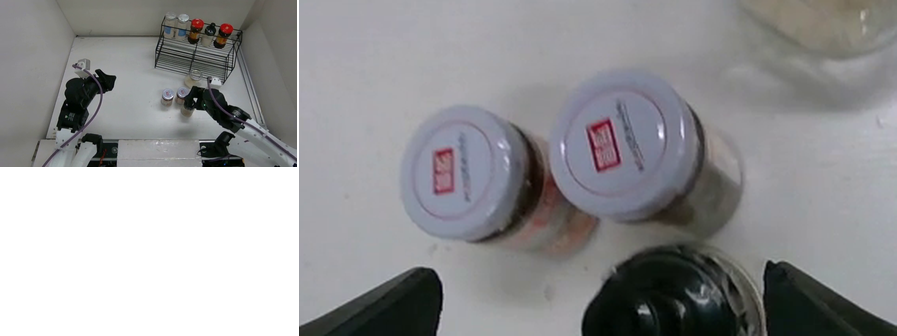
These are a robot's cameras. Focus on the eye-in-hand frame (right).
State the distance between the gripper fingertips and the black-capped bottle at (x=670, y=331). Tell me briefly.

Estimated at 5.3 cm.

